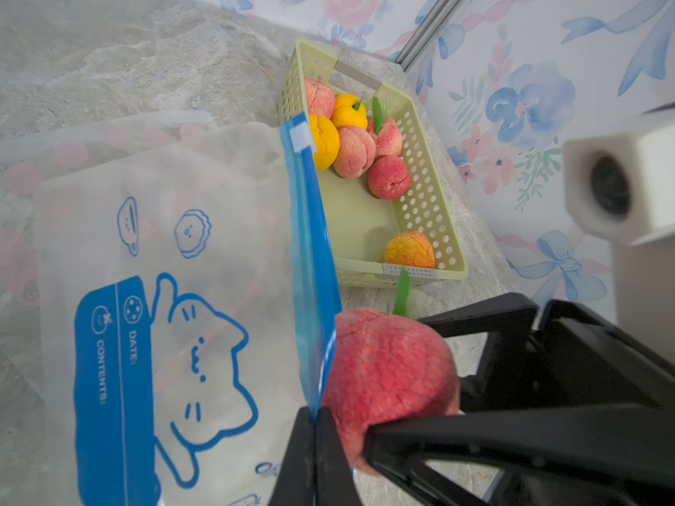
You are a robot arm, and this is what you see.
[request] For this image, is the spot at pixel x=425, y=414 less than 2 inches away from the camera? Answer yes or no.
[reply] no
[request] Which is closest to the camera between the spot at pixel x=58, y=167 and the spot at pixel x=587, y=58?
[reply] Looks like the spot at pixel x=58, y=167.
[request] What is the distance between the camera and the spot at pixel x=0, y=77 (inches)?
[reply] It's roughly 8.8 inches from the lens.
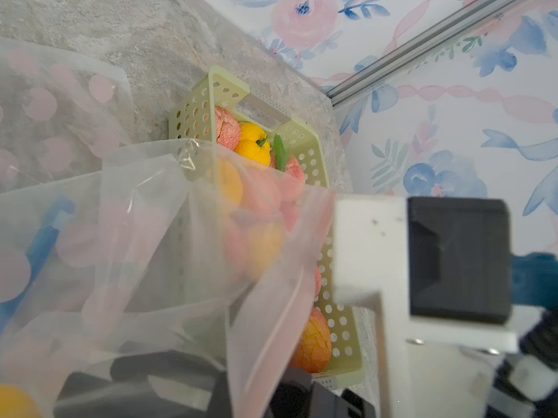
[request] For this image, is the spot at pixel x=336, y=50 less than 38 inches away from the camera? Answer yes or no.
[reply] yes
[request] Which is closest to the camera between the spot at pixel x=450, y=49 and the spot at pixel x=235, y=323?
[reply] Looks like the spot at pixel x=235, y=323.
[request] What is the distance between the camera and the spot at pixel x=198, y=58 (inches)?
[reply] It's roughly 19.7 inches from the lens.
